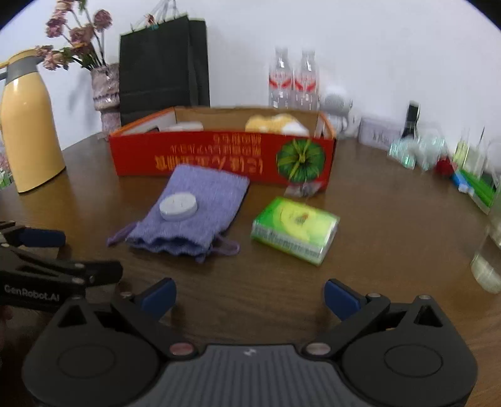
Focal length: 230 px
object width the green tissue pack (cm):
6.7
